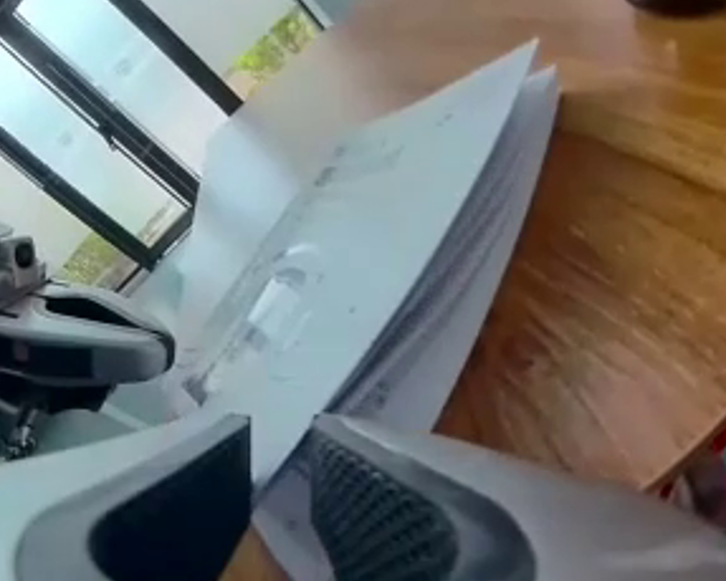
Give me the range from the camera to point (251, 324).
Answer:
23 cm
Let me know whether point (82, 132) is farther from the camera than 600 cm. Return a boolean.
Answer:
false
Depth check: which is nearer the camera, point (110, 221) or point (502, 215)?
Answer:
point (502, 215)
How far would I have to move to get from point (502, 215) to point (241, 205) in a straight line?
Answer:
32 cm
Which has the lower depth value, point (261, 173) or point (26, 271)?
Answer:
point (26, 271)
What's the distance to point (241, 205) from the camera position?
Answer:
41 cm
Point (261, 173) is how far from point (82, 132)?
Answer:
314 cm
